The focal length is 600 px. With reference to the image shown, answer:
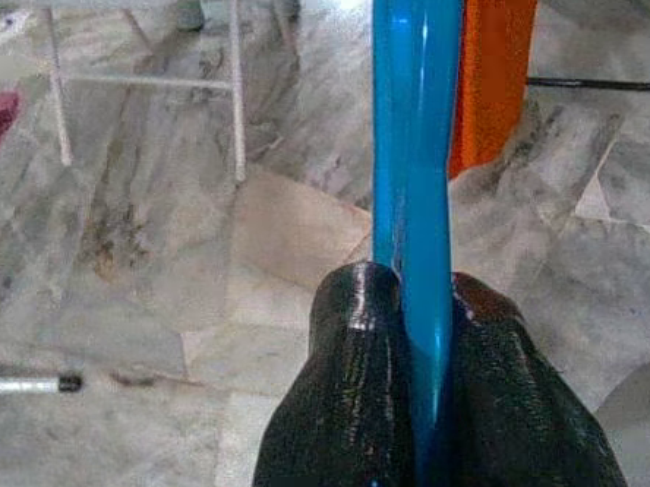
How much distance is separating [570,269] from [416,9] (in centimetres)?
97.8

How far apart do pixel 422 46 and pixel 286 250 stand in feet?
3.209

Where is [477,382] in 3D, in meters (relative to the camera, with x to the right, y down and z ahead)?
(0.017, 0.016, 0.065)

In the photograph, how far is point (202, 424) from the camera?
2.872ft

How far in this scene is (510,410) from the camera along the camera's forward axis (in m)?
0.061

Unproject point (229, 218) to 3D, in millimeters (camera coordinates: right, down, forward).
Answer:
(-176, -45, 1114)

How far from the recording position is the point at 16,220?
1.182m

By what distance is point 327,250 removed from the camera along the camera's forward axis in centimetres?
104.5

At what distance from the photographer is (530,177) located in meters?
1.112

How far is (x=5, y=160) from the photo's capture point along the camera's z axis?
130.0 cm

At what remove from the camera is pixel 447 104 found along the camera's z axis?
0.079 meters

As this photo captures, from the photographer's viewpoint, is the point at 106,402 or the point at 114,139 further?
the point at 114,139

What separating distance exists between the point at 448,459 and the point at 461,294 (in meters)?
0.023

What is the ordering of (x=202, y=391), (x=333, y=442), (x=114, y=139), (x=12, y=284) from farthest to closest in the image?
(x=114, y=139) > (x=12, y=284) > (x=202, y=391) > (x=333, y=442)

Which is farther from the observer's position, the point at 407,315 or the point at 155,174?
the point at 155,174

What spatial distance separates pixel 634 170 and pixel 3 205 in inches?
48.21

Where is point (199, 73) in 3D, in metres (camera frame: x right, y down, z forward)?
(-0.291, -0.396, 1.421)

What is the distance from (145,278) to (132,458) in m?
0.315

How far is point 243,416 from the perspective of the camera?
0.876 meters

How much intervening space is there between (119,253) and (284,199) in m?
0.313

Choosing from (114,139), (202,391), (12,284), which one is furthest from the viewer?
(114,139)

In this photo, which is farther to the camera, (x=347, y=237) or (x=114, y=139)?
(x=114, y=139)

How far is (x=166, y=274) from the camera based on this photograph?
3.448 feet
